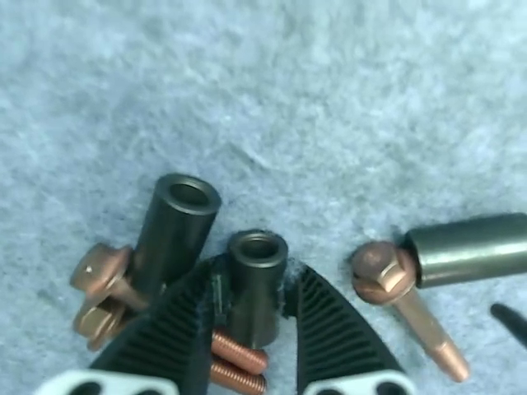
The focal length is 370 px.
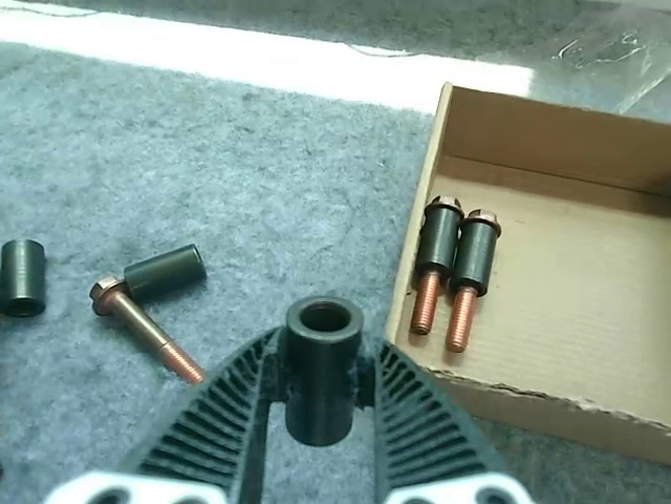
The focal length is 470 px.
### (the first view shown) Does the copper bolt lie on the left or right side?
Right

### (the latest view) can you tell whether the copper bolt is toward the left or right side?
Left

